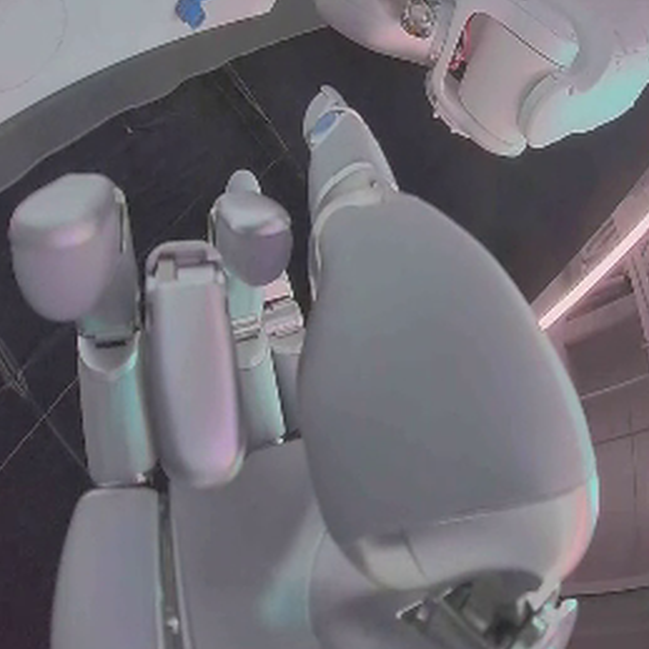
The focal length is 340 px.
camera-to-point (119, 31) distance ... 18.3 centimetres
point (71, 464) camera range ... 57.0 centimetres
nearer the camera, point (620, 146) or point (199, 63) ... Point (199, 63)
